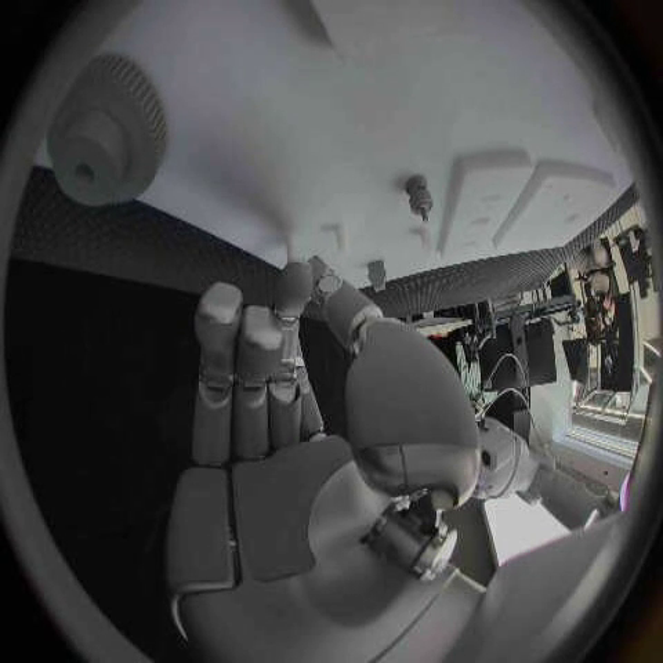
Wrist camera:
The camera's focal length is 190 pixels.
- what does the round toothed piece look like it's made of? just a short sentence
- it looks like it's made of plastic.
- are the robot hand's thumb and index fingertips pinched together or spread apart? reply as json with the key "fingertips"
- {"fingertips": "pinched together"}
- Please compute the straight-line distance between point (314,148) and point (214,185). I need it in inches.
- 2.1 inches
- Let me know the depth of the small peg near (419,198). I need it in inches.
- 3.4 inches
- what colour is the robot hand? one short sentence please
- the robot hand is grey.
